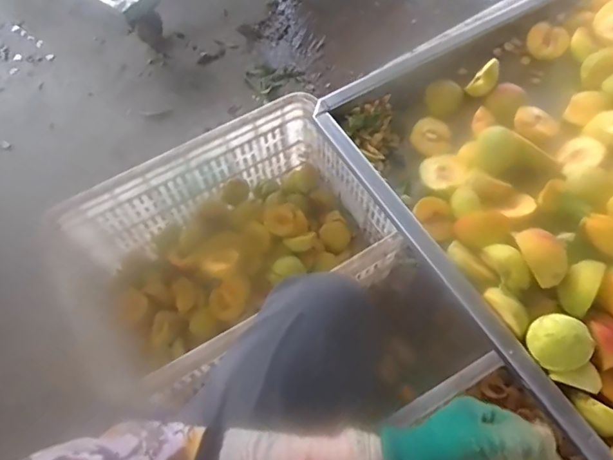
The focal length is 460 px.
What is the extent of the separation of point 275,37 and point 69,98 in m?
0.61

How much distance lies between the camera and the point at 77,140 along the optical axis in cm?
124.0

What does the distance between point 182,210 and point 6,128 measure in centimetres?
70.2

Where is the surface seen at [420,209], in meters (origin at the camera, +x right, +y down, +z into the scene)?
(0.137, -0.025, 0.558)

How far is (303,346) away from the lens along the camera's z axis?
1.587ft

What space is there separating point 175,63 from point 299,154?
0.59 m

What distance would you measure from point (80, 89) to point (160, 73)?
0.747 feet

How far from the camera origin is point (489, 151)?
1.940 ft

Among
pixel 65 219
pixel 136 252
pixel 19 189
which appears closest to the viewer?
pixel 65 219

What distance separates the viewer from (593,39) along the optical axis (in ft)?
2.28

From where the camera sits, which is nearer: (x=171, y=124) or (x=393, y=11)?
(x=171, y=124)

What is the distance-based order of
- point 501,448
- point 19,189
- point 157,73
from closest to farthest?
point 501,448 < point 19,189 < point 157,73

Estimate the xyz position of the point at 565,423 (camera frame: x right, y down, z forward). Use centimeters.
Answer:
(23.7, 17.7, 42.4)

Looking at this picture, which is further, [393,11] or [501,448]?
[393,11]

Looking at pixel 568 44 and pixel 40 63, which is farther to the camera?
pixel 40 63

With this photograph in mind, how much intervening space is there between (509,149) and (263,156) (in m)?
0.51

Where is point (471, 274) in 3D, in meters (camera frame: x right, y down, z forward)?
(0.181, 0.049, 0.508)

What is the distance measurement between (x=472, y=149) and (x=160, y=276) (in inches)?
23.17

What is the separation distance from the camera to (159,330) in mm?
854

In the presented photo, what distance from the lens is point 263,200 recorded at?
0.97 metres

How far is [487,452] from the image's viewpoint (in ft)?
1.06

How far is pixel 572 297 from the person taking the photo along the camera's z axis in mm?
468

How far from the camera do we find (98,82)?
133.2 centimetres
